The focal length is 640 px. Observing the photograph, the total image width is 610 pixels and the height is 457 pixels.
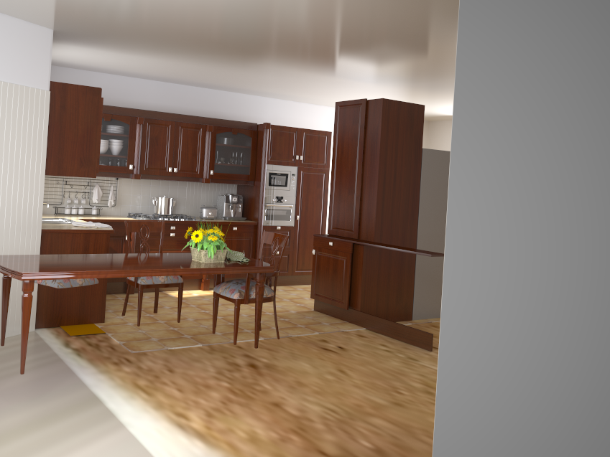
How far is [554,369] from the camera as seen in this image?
1.83 m

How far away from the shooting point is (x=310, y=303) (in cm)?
711

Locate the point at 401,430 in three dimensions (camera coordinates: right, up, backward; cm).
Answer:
(53, -111, -359)

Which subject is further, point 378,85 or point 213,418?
point 378,85

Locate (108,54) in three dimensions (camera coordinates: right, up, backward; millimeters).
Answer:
(-1890, 1673, -6003)

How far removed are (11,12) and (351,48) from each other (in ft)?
8.53

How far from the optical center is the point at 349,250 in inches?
242

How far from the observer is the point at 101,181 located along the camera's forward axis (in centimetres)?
727

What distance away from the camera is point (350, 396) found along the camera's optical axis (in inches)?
162

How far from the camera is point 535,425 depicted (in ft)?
5.92

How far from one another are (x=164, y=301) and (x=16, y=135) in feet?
8.15

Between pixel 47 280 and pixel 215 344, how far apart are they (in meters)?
1.40

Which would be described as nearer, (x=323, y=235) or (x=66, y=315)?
(x=66, y=315)

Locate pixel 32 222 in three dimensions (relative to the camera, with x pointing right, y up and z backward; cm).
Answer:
(-217, 5, -507)

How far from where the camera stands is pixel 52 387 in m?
3.93

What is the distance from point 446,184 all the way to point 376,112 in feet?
3.80

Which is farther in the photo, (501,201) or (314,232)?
(314,232)

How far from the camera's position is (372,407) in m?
3.93

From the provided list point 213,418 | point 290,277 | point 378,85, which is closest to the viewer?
point 213,418

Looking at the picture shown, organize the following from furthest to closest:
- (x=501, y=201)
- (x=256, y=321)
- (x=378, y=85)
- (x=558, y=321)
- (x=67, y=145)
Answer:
(x=378, y=85), (x=67, y=145), (x=256, y=321), (x=558, y=321), (x=501, y=201)

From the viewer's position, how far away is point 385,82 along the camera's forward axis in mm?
6660

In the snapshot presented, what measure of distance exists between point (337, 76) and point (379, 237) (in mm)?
1720

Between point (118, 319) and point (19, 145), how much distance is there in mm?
1789
